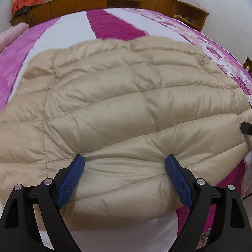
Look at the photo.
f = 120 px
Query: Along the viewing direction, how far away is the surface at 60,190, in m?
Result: 0.061 m.
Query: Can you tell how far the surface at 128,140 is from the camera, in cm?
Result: 11.6 cm.
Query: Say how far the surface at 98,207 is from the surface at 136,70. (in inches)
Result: 6.0 in.
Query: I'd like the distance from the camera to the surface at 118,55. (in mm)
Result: 148 mm.
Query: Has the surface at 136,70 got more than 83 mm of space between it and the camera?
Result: Yes.
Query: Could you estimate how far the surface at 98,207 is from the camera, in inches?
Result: 3.4 in.
